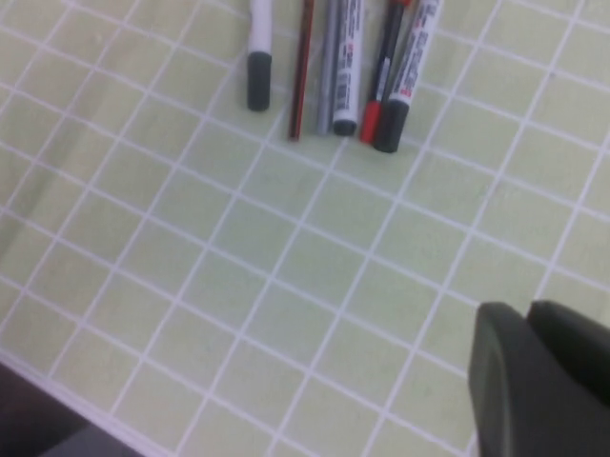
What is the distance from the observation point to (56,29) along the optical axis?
0.433 metres

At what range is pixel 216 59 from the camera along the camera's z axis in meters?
0.404

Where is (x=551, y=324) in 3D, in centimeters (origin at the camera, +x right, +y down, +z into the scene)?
(4.4, 1.6, 10.2)

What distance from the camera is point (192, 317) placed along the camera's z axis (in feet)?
1.175

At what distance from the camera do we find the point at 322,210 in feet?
1.191

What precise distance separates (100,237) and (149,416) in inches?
4.73

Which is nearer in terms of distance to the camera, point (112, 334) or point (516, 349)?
point (516, 349)

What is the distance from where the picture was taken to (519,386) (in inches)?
3.11

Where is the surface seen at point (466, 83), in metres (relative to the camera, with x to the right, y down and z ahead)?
(0.108, -0.097, 0.371)

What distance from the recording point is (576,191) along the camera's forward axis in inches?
13.47

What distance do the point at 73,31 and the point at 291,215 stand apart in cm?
22.2

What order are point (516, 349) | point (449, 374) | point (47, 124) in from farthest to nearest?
point (47, 124) > point (449, 374) > point (516, 349)

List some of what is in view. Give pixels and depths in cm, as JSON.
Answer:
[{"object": "loose pens", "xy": [344, 67], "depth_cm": 37.0}]

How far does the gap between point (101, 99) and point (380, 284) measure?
23.6cm

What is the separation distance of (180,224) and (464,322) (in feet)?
0.612

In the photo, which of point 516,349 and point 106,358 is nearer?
point 516,349

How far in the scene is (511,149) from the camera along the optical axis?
35.5 centimetres

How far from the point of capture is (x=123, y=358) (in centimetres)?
35.8
